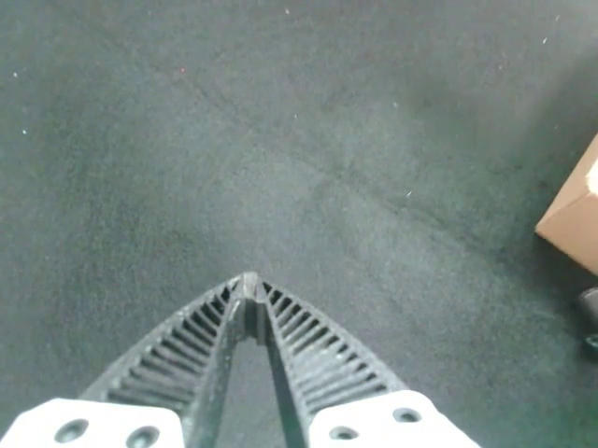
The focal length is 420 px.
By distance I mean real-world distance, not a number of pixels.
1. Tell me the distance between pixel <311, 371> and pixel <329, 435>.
18 mm
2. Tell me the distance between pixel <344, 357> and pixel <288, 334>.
17 mm
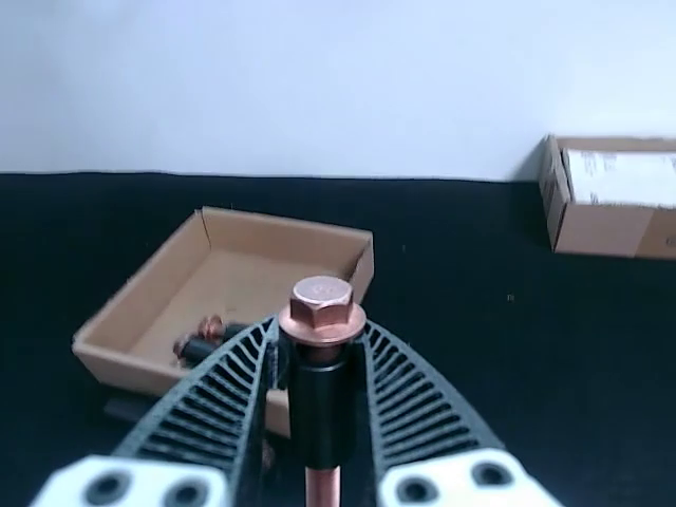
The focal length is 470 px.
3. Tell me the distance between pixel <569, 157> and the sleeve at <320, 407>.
400 mm
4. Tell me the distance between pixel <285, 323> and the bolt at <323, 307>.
12 mm
